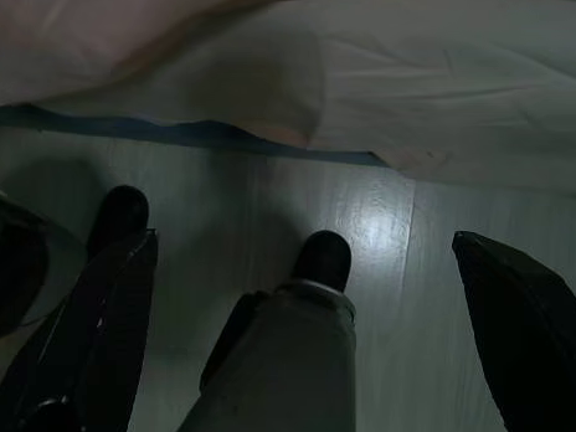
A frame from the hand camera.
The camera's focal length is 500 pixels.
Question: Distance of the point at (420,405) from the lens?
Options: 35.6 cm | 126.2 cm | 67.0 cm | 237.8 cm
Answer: 67.0 cm

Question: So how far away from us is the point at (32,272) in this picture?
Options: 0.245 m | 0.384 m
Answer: 0.384 m

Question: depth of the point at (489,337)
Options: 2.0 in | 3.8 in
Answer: 3.8 in

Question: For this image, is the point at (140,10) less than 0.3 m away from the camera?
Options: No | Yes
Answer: Yes

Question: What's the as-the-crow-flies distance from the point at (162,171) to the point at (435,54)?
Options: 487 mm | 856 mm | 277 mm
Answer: 487 mm

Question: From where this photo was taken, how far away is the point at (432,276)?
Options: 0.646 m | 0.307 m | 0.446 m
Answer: 0.646 m

